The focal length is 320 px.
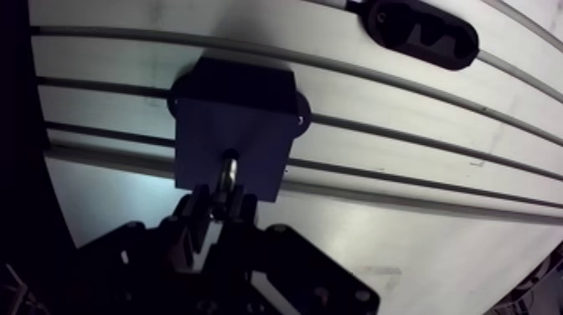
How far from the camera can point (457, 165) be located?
1.008 feet

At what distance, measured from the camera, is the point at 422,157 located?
0.299 metres

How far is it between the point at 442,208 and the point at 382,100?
169 millimetres

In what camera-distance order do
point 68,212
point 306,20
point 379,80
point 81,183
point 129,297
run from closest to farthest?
point 129,297 < point 306,20 < point 379,80 < point 81,183 < point 68,212

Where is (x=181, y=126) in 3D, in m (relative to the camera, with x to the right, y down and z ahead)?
(-0.060, -0.024, 0.192)

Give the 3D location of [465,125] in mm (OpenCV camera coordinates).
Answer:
(184, -40, 275)

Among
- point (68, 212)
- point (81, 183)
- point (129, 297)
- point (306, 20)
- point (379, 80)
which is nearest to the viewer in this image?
point (129, 297)

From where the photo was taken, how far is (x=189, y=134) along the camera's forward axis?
0.643 ft

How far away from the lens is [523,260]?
1.419 ft

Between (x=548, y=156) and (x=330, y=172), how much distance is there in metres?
0.294

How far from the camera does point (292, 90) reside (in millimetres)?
216

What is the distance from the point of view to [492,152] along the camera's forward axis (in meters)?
0.296

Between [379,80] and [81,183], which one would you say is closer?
[379,80]

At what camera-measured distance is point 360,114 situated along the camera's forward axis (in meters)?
0.269

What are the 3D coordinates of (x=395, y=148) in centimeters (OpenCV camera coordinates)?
(11.1, -1.7, 29.2)

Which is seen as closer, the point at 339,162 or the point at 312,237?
the point at 339,162

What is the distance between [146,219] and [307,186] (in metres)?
0.179

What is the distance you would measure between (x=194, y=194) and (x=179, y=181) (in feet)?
0.217

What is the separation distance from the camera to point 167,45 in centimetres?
22.6

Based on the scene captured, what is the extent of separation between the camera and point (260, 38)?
22.7cm

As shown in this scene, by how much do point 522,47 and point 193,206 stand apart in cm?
30.6

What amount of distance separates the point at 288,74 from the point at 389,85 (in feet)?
0.287

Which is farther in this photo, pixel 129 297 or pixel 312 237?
pixel 312 237
